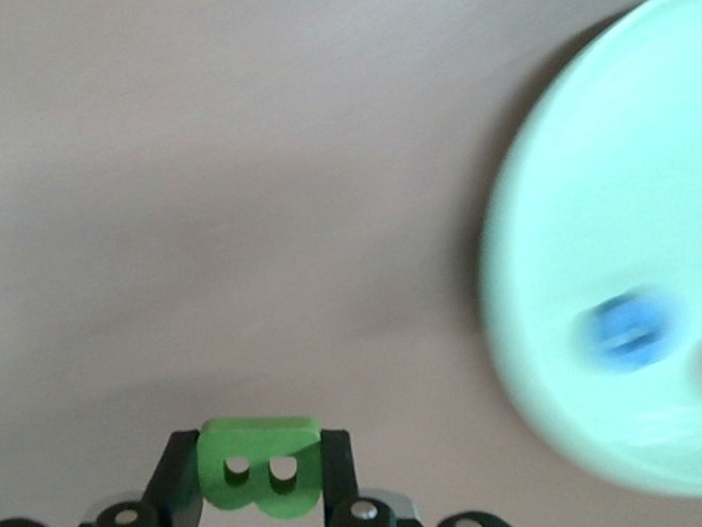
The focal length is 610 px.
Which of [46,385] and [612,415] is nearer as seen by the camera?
[46,385]

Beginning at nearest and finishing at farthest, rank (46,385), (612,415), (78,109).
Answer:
(78,109), (46,385), (612,415)

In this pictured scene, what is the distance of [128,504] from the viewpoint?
11.6 cm

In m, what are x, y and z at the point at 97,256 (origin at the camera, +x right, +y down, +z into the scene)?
(-0.096, -0.003, 0.221)

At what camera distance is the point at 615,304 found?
9.76 inches

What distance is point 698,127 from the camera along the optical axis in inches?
9.35

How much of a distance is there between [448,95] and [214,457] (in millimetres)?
152

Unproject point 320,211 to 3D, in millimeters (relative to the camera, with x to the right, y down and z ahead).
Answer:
(-12, -20, 229)

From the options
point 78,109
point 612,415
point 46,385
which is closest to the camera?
point 78,109

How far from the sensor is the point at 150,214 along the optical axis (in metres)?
0.22

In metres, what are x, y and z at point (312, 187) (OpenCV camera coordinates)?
(-0.015, -0.029, 0.226)

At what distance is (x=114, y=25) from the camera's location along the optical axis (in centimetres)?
20.3

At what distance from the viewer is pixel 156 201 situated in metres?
0.22

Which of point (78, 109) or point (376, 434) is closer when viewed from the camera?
point (78, 109)

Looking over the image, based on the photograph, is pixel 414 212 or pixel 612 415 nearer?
pixel 414 212

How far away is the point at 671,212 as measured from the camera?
9.63 inches

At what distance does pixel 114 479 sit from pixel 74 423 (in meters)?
0.03

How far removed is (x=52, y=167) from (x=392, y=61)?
130 mm

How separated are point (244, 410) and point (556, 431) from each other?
121 mm

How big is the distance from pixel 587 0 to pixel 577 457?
0.17 meters

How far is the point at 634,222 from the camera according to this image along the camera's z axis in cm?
24.3

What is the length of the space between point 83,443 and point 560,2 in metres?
0.25

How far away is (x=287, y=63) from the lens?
214 millimetres
